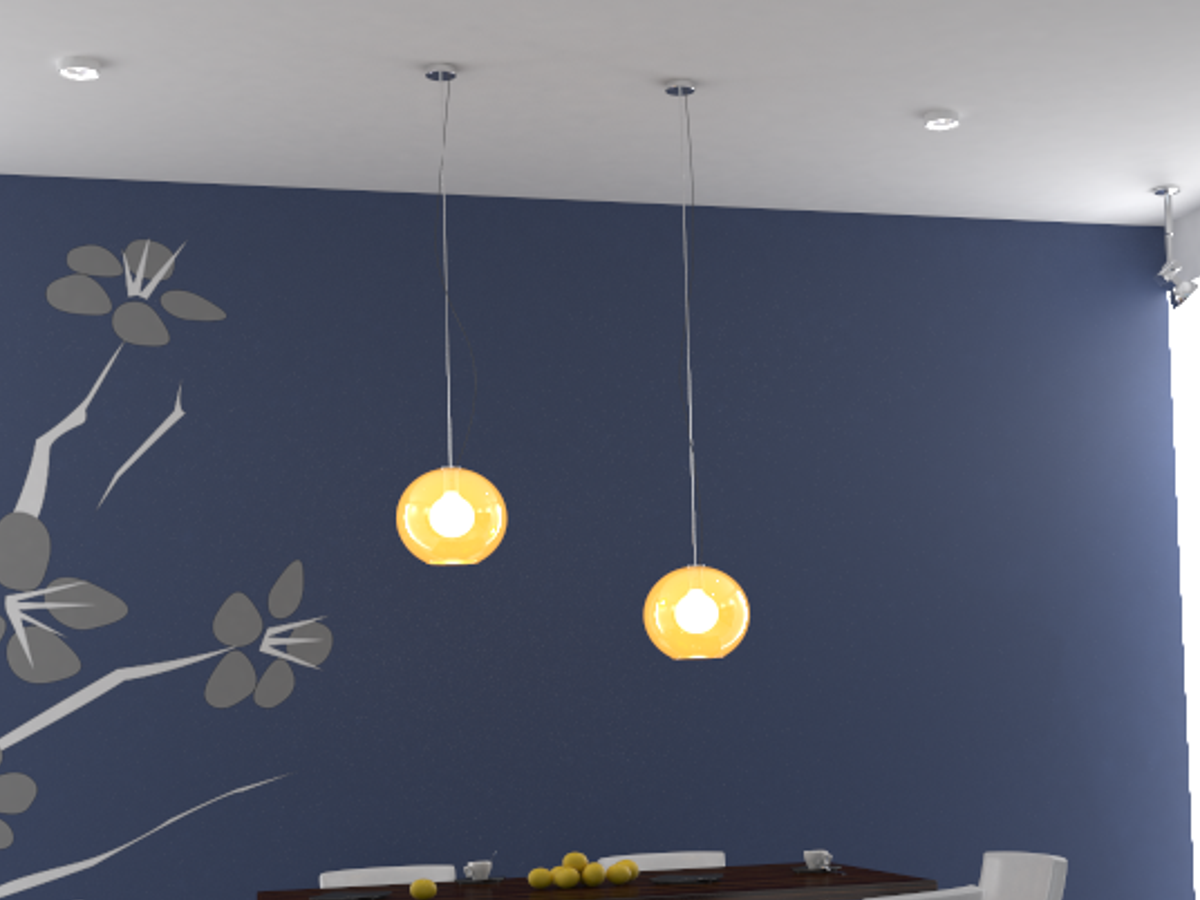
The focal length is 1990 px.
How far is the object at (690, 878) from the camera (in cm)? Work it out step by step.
Edge pixels: (650, 878), (724, 876)
Actual size: about 24.4 cm
Size in the image = sqrt((724 - 650)^2 + (878 - 876)^2) = 74 px
Depth = focal length * actual size / size in the image = 1990 * 24.4 / 74 = 656.2 cm
